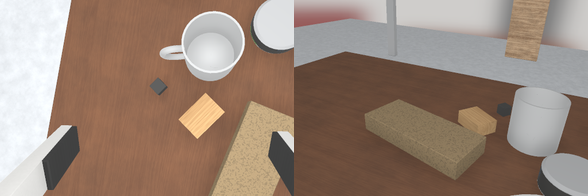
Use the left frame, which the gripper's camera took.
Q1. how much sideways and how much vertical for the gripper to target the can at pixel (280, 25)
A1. Right 15.9 centimetres; up 3.0 centimetres.

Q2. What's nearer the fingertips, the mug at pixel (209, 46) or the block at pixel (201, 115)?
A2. The block.

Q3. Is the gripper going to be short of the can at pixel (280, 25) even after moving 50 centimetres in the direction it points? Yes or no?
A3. No.

